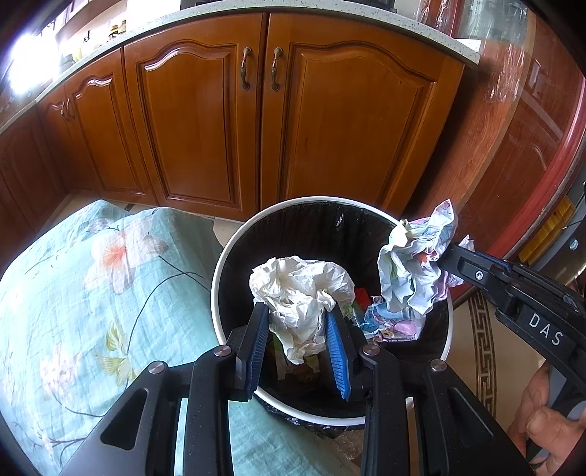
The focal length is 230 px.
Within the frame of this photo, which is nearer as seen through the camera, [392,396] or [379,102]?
[392,396]

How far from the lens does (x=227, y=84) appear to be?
40.6 cm

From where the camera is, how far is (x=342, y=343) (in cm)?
8.5

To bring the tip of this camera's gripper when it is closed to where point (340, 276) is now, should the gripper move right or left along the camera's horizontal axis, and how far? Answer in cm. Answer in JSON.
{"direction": "right", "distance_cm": 2.4}

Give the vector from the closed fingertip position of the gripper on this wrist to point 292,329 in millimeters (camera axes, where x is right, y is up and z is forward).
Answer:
(-2, -6, -17)

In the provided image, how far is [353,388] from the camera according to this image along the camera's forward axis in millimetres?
64

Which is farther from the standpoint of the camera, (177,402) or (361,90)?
(361,90)

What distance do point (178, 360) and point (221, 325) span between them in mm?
42

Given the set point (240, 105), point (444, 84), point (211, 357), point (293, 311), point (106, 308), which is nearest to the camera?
point (211, 357)

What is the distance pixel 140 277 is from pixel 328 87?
482mm

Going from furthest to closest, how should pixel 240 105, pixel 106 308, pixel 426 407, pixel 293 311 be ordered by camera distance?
pixel 240 105 > pixel 106 308 > pixel 293 311 > pixel 426 407

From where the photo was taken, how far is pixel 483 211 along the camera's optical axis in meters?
0.37

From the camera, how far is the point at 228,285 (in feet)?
0.54

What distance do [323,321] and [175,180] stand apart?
2.511ft

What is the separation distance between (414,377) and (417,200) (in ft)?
2.35

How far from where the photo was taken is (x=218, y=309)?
0.15 metres

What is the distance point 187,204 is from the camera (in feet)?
2.48

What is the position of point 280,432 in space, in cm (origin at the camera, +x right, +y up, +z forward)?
(-1.1, -13.2, 12.6)

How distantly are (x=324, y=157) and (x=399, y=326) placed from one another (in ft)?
1.54

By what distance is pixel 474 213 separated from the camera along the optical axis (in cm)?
39.5

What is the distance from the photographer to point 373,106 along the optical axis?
0.40 metres

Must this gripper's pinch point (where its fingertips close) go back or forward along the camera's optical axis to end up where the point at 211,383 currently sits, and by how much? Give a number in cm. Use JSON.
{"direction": "back", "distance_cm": 7.1}

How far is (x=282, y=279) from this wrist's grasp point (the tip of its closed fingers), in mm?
25

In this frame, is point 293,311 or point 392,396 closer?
point 392,396

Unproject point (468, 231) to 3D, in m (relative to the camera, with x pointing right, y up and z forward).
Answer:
(0.406, 0.047, 0.419)

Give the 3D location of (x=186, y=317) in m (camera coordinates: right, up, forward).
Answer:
(-0.086, -0.052, 0.159)

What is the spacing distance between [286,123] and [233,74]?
0.18 metres
